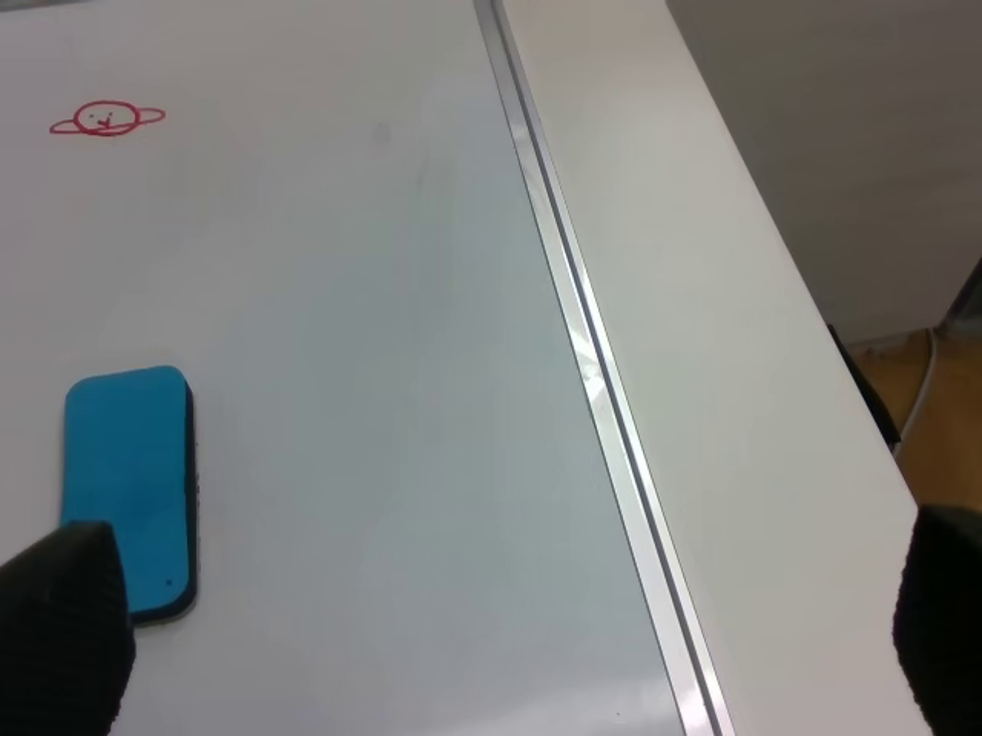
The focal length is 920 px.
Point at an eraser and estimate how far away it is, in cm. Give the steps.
Location: (132, 491)
Opposite edges: (62, 496), (197, 496)
Size in pixels = 197 - 62 = 135 px
Actual size ≈ 5.6 cm
Distance = focal length * actual size / size in pixels = 920 * 5.6 / 135 = 38.2 cm
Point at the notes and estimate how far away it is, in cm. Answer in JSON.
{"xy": [103, 120], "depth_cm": 58.1}
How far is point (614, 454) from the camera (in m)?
0.42
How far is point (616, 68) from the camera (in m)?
0.60
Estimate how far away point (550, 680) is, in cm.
35.4
